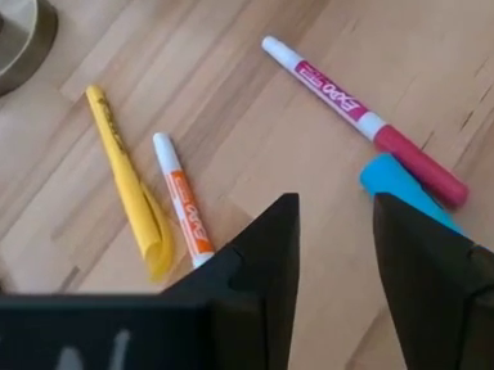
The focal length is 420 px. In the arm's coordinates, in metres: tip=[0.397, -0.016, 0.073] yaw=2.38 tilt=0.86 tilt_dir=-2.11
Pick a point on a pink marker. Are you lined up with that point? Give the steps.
Pink marker: at (440, 181)
Where the gripper would land if lowered vertically: (374, 271)
Error right in the image: about 0.032 m
Error up in the image: about 0.032 m
Image right, in the arm's axes = (cos(yaw), sin(yaw)) = (cos(2.38), sin(2.38)) = (-0.724, 0.690)
Image up, in the arm's axes = (-sin(yaw), cos(yaw)) = (-0.690, -0.724)
Move = error right * image right + error up * image up = 0.032 * (-0.724, 0.690) + 0.032 * (-0.690, -0.724) = (-0.045, -0.001) m
New position = tip + move = (0.397, -0.016) + (-0.045, -0.001) = (0.352, -0.017) m
Distance to move = sqrt((-0.045)^2 + (-0.001)^2) = 0.045 m
Lined up (within 0.02 m)? 0.045 >= 0.02, so no
